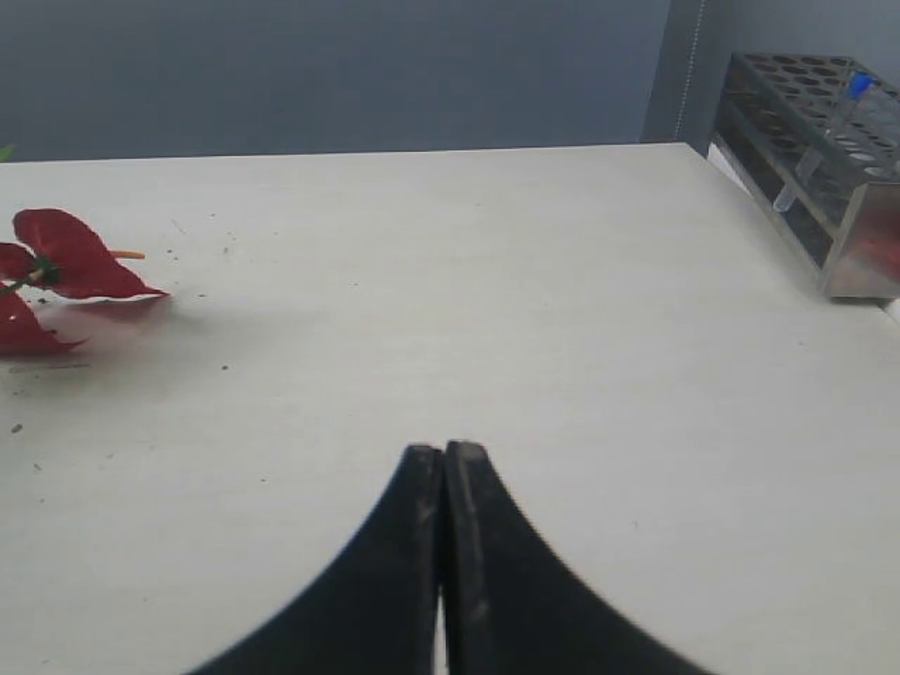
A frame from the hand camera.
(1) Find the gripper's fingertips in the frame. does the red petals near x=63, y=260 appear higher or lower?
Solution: Higher.
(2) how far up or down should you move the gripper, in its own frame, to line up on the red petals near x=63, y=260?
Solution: 4.4 cm down.
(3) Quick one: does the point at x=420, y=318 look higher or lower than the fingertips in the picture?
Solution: Higher.
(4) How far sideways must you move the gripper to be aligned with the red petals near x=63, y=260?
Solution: 21.8 cm left.
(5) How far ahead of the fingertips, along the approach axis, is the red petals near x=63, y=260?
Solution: Roughly 28.9 cm.
